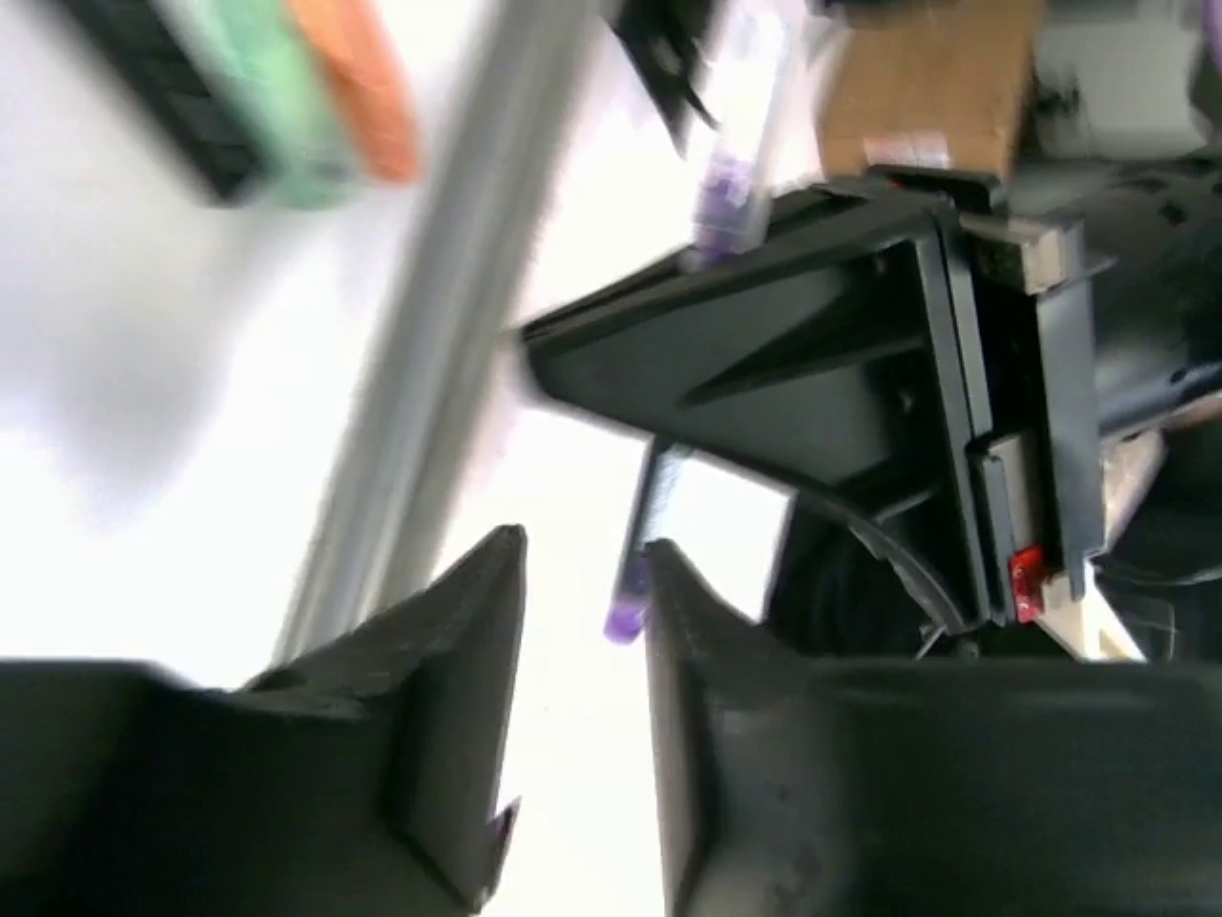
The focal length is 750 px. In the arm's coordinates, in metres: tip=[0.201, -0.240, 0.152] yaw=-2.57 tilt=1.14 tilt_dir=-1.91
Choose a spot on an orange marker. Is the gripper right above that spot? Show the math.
Orange marker: pixel (340, 29)
Going straight down, the gripper lands at: (171, 451)
Error right in the image: about 0.066 m
Error up in the image: about 0.124 m
Image right, in the arm's axes = (cos(yaw), sin(yaw)) = (cos(-2.57), sin(-2.57)) = (-0.841, -0.541)
Image up, in the arm's axes = (-sin(yaw), cos(yaw)) = (0.541, -0.841)
Move = error right * image right + error up * image up = 0.066 * (-0.841, -0.541) + 0.124 * (0.541, -0.841) = (0.012, -0.140) m
Target = tip + move = (0.201, -0.240) + (0.012, -0.140) = (0.213, -0.380) m
Distance to move = sqrt(0.012^2 + (-0.140)^2) = 0.141 m
Lined up (within 0.02 m)? 0.141 >= 0.02, so no
